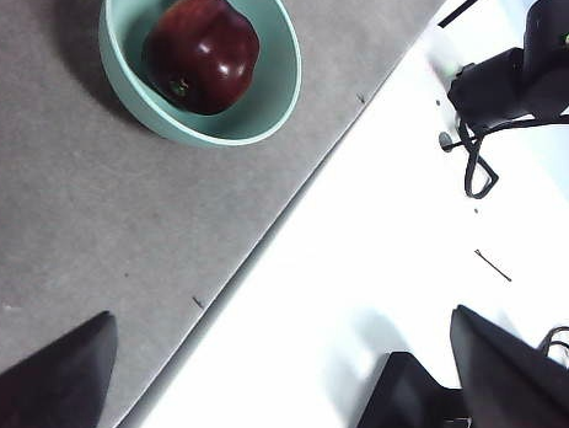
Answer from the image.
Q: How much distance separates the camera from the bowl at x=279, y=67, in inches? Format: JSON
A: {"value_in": 13.6}
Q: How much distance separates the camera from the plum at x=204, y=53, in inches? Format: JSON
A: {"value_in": 11.9}
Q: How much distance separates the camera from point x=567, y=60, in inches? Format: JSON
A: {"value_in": 15.9}
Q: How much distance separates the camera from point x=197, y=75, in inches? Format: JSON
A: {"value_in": 12.1}
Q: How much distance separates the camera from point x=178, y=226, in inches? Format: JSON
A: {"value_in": 13.0}
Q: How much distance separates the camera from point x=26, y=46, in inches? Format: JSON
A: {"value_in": 11.5}
